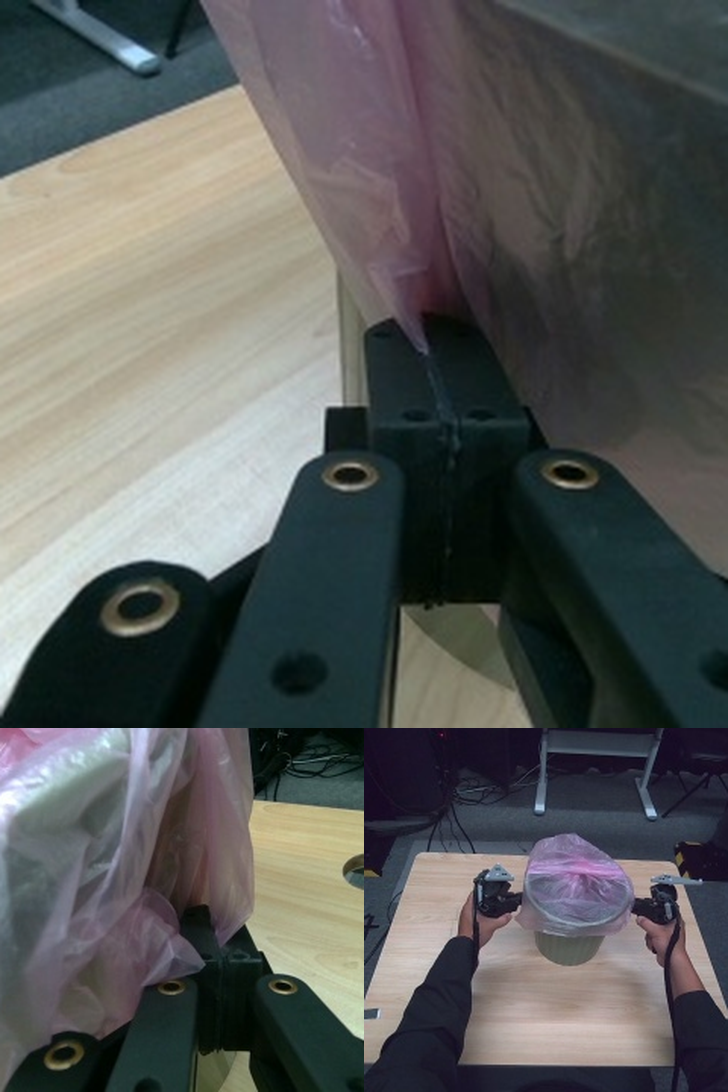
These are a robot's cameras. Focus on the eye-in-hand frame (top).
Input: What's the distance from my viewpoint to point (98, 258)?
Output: 30.0 cm
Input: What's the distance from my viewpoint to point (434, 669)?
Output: 20.0 cm
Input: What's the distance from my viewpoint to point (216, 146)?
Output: 36.6 cm
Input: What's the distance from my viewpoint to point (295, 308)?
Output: 29.1 cm
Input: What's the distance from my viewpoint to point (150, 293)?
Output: 28.9 cm
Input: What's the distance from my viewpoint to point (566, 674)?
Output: 6.8 cm
